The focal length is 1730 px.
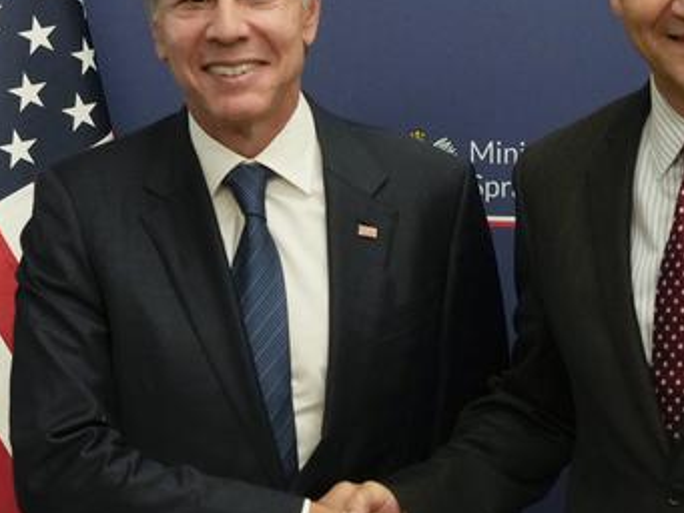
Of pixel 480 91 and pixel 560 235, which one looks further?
pixel 480 91

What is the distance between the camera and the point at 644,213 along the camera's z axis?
1.91m

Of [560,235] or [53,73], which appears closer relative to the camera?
[560,235]

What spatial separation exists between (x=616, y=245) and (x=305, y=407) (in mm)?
414

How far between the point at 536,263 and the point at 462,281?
13 centimetres

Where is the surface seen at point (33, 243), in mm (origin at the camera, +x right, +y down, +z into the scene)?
(-358, -14, 2079)

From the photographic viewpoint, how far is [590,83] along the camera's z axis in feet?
9.42

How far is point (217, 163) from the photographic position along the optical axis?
2095mm

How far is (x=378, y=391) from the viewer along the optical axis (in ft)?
6.63

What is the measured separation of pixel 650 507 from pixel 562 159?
0.43 metres

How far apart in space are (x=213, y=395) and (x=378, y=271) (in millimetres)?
240

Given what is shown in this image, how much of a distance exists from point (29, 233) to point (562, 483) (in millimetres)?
1190

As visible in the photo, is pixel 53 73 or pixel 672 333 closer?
pixel 672 333

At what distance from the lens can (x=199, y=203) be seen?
2.05 metres

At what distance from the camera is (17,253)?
276 cm

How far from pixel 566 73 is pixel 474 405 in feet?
3.06

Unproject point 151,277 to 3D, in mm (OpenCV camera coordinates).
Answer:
(-217, 25, 2026)

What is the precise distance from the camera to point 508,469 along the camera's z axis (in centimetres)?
204

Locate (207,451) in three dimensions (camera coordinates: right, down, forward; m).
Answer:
(-0.15, 0.22, 2.00)

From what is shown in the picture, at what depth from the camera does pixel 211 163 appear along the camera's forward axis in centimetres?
210

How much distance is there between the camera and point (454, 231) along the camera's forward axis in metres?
2.11
